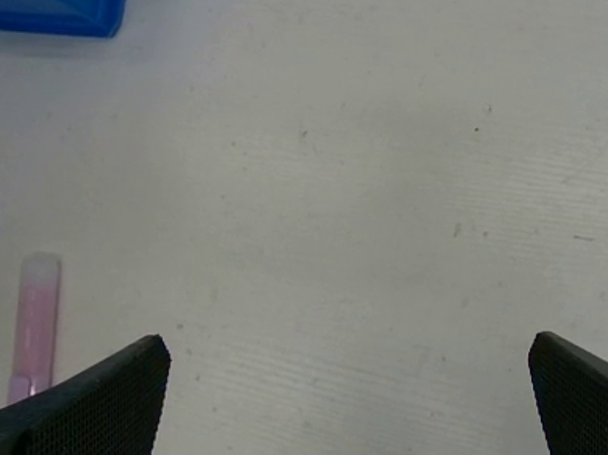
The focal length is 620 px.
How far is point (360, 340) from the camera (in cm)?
33.7
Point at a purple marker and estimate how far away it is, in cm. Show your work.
Position in the image: (41, 268)
Opposite edges: (17, 327), (55, 332)
Size in pixels = √((55 - 17)² + (332 - 327)²) = 38 px
Physical size ≈ 2.3 cm
Distance = focal length · physical size / size in pixels = 620 · 2.3 / 38 = 37.5 cm
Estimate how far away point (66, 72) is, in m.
0.39
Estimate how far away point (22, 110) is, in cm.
39.7
